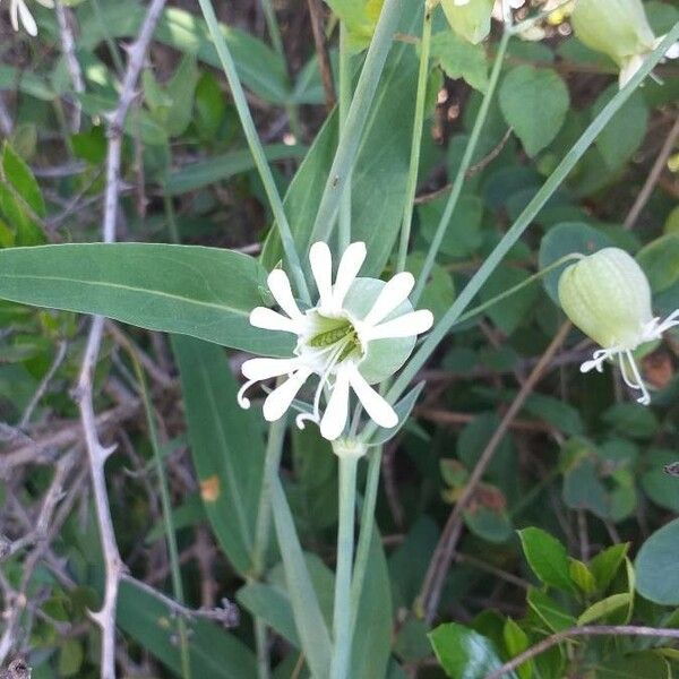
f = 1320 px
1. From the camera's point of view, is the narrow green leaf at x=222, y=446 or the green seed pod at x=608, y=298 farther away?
The narrow green leaf.
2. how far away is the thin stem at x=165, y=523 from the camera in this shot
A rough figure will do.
264 millimetres.
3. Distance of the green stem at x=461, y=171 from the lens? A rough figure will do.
209 millimetres.
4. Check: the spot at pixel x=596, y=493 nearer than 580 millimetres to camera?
Yes.
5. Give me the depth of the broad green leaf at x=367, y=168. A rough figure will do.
225 millimetres.
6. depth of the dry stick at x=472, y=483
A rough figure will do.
274 millimetres.
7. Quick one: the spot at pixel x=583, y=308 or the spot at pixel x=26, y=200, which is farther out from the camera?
The spot at pixel x=26, y=200.
